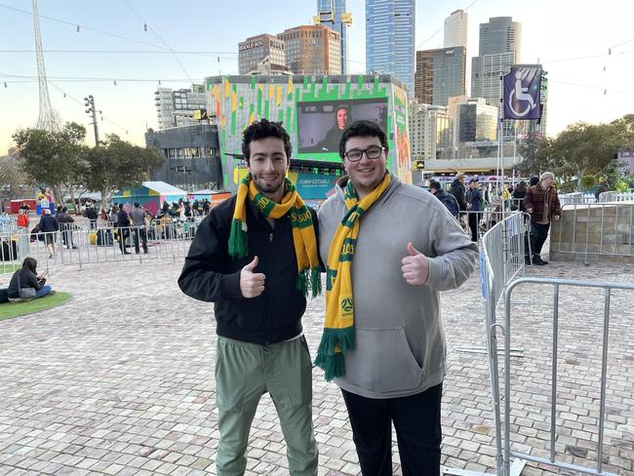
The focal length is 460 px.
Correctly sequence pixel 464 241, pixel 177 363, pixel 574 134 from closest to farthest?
pixel 464 241 < pixel 177 363 < pixel 574 134

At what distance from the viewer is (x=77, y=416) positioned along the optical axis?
12.6 ft

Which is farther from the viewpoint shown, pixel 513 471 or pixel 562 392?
pixel 562 392

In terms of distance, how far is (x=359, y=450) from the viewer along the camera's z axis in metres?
2.35

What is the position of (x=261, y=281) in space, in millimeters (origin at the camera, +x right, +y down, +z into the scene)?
(-250, 197, 2070)

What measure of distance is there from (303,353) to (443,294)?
5.62 meters

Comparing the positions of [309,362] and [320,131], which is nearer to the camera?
[309,362]

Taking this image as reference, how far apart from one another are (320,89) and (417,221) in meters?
49.0

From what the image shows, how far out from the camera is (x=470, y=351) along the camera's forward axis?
16.4 ft

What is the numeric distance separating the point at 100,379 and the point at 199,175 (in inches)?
2136

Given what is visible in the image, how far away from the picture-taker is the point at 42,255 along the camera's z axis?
14.8 m

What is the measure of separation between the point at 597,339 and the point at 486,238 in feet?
5.94

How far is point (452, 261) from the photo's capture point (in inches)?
78.7

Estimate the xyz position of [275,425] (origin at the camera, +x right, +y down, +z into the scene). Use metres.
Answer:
(-0.32, 1.47, 3.56)

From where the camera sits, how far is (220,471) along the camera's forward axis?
7.72ft

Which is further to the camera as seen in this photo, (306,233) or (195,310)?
(195,310)

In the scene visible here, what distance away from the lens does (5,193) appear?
51344mm

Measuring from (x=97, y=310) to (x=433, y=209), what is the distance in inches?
277

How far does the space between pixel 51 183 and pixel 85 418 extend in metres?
32.9

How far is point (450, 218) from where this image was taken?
2131 millimetres

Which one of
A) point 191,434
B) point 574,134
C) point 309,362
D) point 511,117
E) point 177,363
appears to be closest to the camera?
point 309,362

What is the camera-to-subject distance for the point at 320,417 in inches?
143

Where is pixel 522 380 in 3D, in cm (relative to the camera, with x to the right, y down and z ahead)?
(188, 131, 418)
